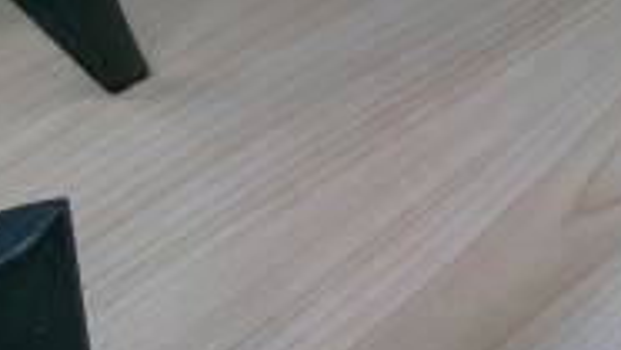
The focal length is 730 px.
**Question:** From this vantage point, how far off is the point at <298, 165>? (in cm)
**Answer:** ~12.6 centimetres

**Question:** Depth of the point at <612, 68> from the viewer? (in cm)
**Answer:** ~12.6 centimetres

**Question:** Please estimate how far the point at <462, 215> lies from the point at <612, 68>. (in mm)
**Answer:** ~43 millimetres

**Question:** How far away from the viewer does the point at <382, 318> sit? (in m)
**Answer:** ~0.101 metres

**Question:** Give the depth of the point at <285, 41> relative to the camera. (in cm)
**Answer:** ~15.4 centimetres

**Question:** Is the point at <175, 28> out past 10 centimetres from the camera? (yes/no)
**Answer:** yes

